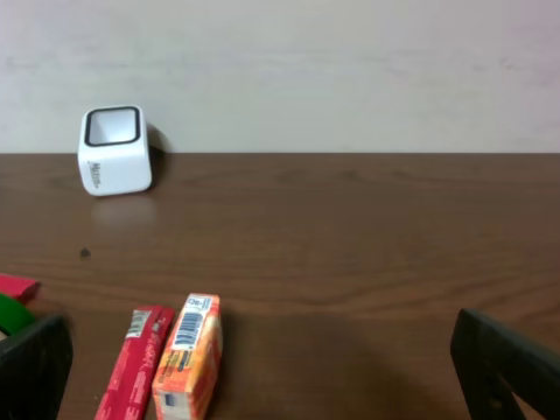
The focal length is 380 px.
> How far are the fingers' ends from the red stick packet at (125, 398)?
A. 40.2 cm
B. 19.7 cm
B
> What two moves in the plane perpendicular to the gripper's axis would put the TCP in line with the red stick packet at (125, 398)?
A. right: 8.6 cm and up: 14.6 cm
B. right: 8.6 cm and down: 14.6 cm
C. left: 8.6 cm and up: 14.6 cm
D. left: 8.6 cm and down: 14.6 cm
D
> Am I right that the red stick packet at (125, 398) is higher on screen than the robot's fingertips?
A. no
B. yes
A
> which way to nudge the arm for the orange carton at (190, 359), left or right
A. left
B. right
A
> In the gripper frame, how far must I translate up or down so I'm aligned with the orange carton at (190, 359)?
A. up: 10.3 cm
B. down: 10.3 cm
B
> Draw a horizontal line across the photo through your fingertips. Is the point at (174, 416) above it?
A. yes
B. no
B
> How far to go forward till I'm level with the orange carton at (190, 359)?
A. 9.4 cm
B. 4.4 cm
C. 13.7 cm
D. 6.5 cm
A
